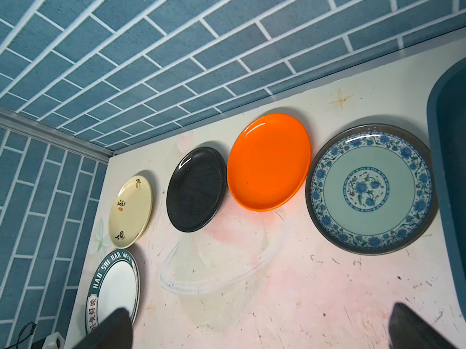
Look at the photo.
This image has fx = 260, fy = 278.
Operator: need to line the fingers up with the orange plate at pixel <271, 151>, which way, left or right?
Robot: Right, judging by the image.
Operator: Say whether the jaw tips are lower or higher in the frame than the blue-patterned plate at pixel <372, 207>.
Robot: The jaw tips are lower in the frame.
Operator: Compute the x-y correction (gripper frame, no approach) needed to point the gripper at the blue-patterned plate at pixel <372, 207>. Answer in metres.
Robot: Aligning the claw with the blue-patterned plate at pixel <372, 207> in gripper coordinates takes 0.144 metres right and 0.093 metres down.
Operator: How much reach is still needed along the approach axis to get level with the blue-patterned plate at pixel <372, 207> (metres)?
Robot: The blue-patterned plate at pixel <372, 207> is 0.200 metres ahead.
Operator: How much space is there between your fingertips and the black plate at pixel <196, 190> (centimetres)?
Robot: Estimated at 40.9 centimetres.
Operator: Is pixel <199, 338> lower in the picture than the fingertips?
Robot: Yes.
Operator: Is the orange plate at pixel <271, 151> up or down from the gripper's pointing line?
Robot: In the gripper's frame, the vertical direction toward the orange plate at pixel <271, 151> is down.
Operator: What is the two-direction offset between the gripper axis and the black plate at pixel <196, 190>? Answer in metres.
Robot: To center the black plate at pixel <196, 190> on the tool axis, the gripper moves 0.105 metres left and 0.165 metres down.
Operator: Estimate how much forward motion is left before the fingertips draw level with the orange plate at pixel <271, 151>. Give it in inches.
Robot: About 12.9 inches along the axis.
